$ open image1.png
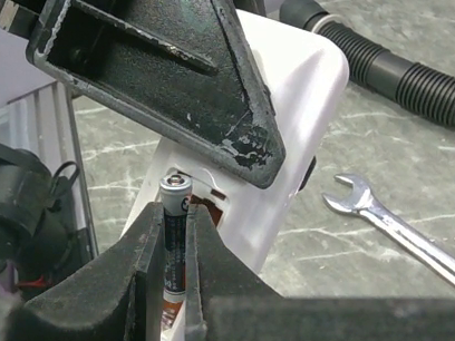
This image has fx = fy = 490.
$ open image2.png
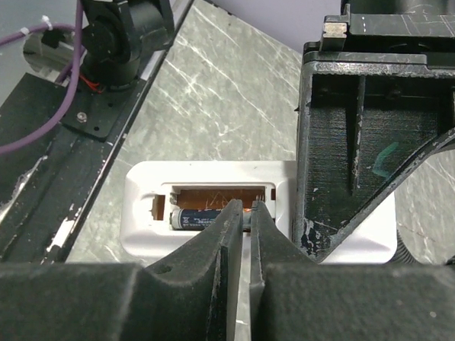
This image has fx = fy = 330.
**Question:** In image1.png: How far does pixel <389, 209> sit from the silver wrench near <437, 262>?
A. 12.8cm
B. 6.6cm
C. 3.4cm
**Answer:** B

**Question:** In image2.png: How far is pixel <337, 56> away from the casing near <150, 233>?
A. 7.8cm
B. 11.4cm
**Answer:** B

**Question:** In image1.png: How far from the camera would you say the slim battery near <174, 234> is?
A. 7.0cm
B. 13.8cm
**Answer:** B

